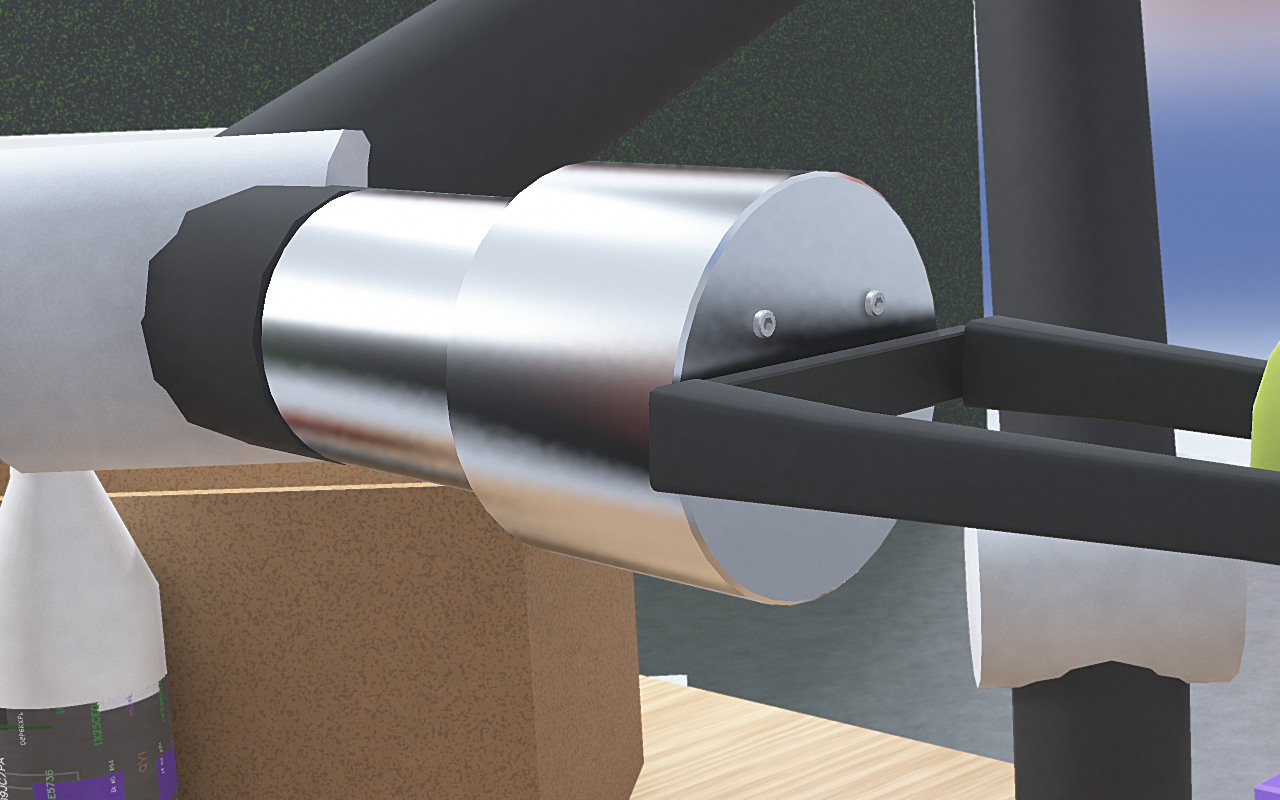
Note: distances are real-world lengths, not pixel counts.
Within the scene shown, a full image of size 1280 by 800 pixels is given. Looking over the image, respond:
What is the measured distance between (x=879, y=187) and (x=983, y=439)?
5.37m

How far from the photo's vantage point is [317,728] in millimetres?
813

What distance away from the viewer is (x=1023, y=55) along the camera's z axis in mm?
724

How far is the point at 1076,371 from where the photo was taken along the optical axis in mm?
365

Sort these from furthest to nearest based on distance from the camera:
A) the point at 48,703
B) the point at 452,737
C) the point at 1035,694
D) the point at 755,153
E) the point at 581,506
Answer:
the point at 755,153, the point at 452,737, the point at 48,703, the point at 1035,694, the point at 581,506

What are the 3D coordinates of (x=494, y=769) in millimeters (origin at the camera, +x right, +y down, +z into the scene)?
(-61, 156, 805)

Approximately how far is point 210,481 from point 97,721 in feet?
1.21

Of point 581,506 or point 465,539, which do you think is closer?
point 581,506

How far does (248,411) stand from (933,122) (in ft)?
17.88

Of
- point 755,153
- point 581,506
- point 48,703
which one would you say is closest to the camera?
point 581,506

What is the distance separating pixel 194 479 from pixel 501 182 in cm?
63.3

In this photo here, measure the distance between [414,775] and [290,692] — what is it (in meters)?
0.06

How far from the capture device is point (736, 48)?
0.61 m

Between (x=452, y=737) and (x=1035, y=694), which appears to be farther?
(x=452, y=737)

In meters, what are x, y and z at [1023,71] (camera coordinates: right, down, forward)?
(0.146, -0.125, 0.723)

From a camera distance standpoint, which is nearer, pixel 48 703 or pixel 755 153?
pixel 48 703

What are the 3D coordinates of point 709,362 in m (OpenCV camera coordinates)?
(0.012, -0.007, 0.332)

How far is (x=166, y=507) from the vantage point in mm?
808

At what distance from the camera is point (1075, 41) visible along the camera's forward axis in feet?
2.36

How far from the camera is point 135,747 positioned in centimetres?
76.3

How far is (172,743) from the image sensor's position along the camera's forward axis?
2.597 ft

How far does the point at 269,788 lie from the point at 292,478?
1.024 feet

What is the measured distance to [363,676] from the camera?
2.647ft
